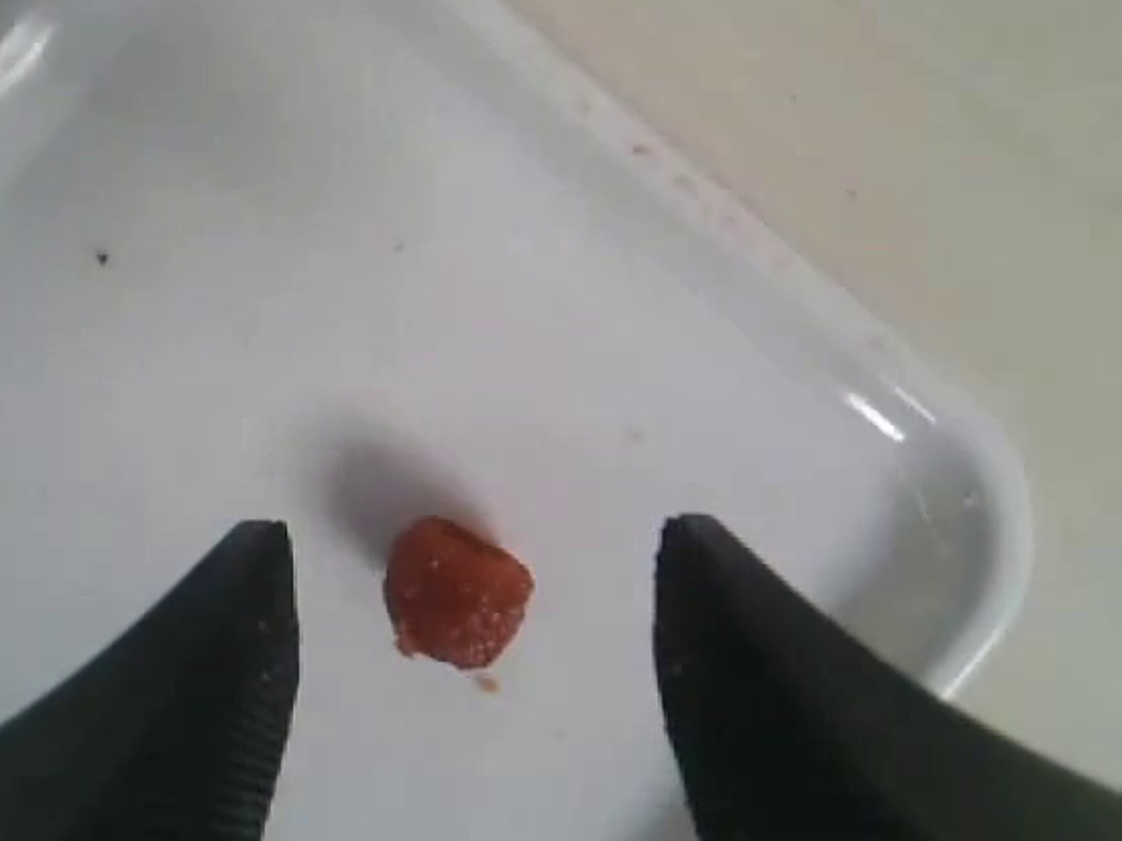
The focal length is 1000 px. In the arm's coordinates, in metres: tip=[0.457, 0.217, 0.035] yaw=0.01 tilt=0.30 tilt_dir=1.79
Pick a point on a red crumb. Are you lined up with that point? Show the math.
Red crumb: pixel (459, 591)
Spot straight below the gripper: (491, 482)
Offset right in the image ≈ -0.004 m
Offset up in the image ≈ -0.014 m
Image right, in the arm's axes = (cos(yaw), sin(yaw)) = (cos(0.01), sin(0.01)) = (1.000, 0.010)
Image up, in the arm's axes = (-sin(yaw), cos(yaw)) = (-0.010, 1.000)
Move = offset right × image right + offset up × image up = -0.004 × (1.000, 0.010) + (-0.014) × (-0.010, 1.000) = (-0.004, -0.014) m
Goal = tip + move = (0.457, 0.217) + (-0.004, -0.014) = (0.453, 0.203) m
Length of the move = √((-0.004)² + (-0.014)²) = 0.015 m
Lined up (within 0.02 m)? 0.015 < 0.02, so yes
